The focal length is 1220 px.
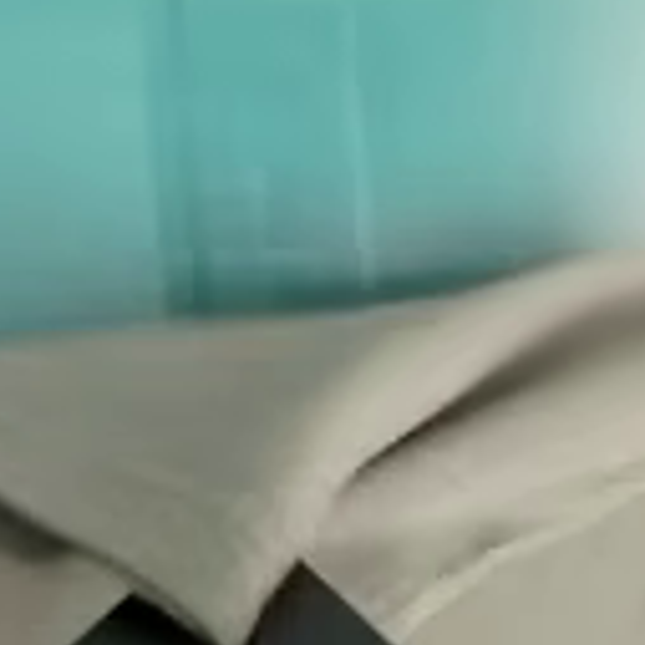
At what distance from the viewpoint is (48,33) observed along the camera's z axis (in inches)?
10.31

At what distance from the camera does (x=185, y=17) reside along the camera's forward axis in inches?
10.98

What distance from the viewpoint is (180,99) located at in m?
0.277

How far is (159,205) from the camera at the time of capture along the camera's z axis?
10.71 inches

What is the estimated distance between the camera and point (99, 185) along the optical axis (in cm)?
26.5

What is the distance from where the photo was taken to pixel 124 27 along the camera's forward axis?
27.1cm
